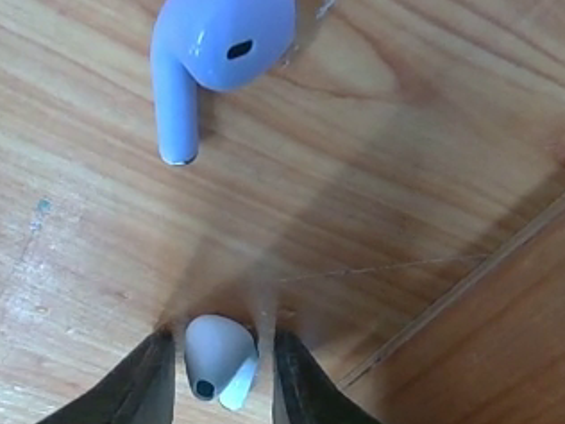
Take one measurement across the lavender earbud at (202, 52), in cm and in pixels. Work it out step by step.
Actual size ≈ 1.3 cm
Endpoints: (159, 15), (241, 85)
Apparent size = √((241 − 159)² + (85 − 15)²) = 108 px
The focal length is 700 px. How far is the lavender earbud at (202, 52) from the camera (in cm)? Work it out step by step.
Depth = focal length × actual size / apparent size = 700 × 1.3 / 108 = 8.4 cm
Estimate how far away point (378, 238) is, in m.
0.124
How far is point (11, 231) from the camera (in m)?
0.126
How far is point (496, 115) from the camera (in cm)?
10.5
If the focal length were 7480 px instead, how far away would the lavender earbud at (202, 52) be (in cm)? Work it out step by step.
Depth = focal length × actual size / apparent size = 7480 × 1.3 / 108 = 90.0 cm
